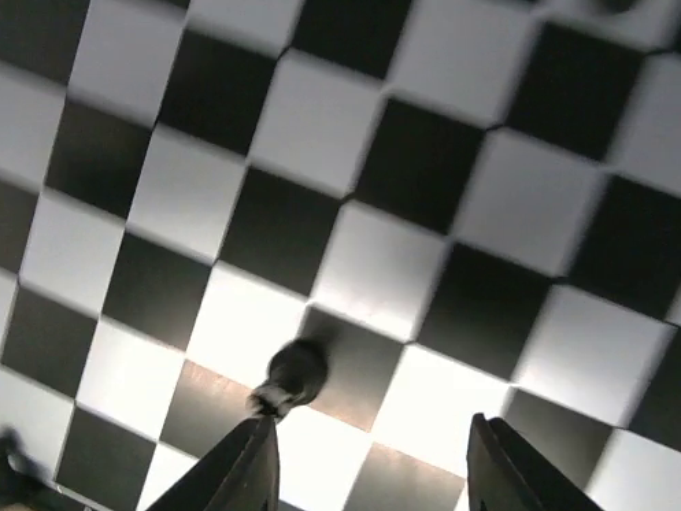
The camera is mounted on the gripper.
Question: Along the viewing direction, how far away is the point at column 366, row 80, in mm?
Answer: 149

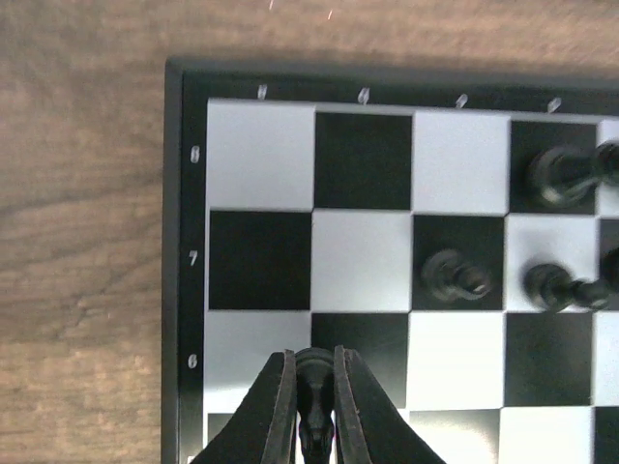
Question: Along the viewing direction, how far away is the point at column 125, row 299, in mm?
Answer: 131

